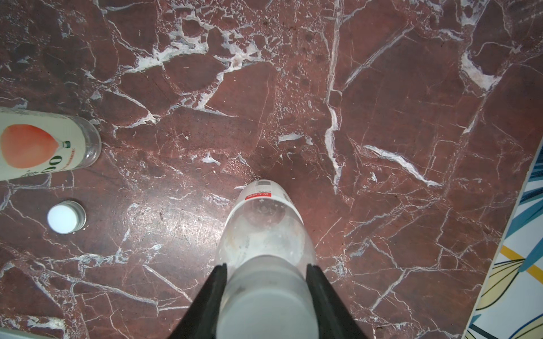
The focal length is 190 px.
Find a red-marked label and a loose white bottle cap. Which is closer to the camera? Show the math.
Red-marked label: at (44, 146), depth: about 18.7 cm
Loose white bottle cap: at (63, 217), depth: about 25.4 cm
Comparison: 18.7 < 25.4
Answer: red-marked label
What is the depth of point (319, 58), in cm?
25.5
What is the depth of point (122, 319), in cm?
28.6
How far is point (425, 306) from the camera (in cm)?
30.2
